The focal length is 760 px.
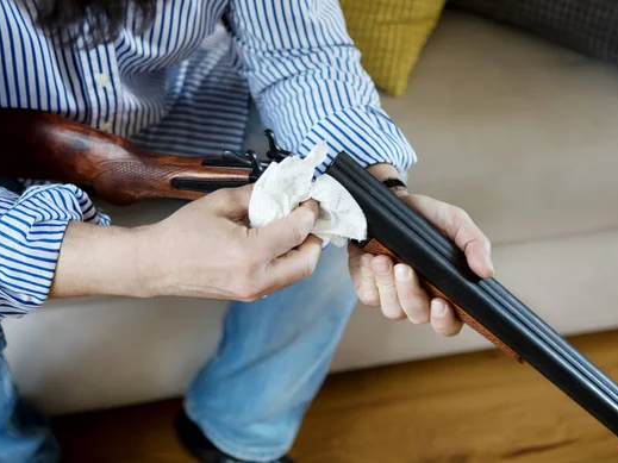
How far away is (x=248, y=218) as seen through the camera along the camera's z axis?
687 millimetres

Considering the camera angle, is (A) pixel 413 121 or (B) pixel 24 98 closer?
(B) pixel 24 98

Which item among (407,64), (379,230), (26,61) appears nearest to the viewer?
(379,230)

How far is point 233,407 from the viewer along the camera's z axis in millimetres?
1032

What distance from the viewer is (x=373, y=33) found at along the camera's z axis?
1.15 metres

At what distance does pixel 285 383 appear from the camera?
995mm

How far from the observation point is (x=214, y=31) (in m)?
1.01

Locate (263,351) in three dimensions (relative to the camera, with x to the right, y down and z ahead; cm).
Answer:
(-6, 16, 98)

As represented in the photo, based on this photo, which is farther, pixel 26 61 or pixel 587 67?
pixel 587 67

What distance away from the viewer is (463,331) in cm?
122

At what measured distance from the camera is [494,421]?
122cm

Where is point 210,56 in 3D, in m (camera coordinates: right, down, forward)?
(-0.13, -0.23, 1.02)

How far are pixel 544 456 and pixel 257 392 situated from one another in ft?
1.60

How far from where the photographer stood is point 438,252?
2.18 feet

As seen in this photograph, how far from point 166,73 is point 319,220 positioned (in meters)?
0.40

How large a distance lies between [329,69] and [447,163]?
262 millimetres

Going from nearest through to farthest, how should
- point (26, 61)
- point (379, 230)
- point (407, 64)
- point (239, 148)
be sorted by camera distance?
point (379, 230)
point (26, 61)
point (239, 148)
point (407, 64)

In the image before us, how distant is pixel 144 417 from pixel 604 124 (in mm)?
836

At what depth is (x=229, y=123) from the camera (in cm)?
96

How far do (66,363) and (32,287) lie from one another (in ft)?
1.19

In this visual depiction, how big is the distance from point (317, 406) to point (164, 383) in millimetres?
257

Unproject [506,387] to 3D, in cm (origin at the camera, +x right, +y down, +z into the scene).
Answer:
(33, 26, 127)

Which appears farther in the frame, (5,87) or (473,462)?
(473,462)
